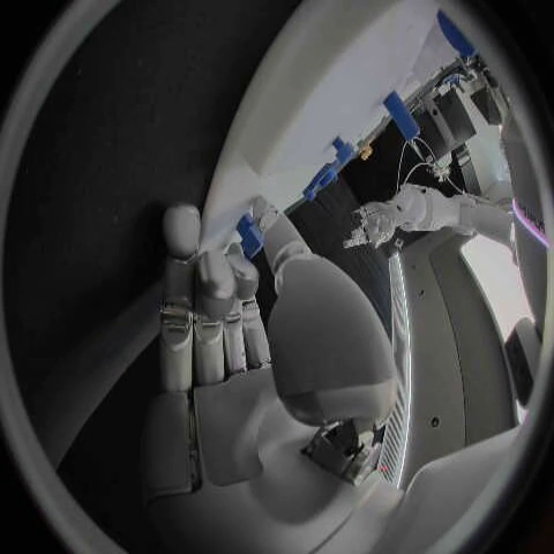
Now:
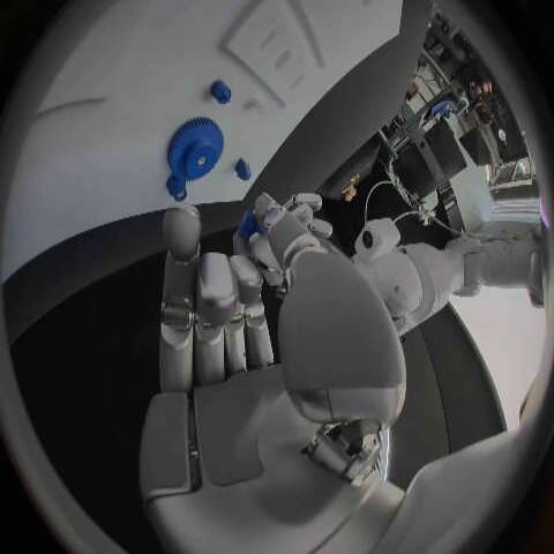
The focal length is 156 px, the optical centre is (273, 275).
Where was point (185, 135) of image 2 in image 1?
[326, 171]
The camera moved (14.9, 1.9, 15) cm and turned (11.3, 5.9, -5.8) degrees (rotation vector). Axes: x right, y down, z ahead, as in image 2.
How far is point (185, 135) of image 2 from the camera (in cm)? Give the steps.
In image 1: (326, 171)
Lens distortion: too large to triangulate
Estimated depth ≈ 10.3 cm
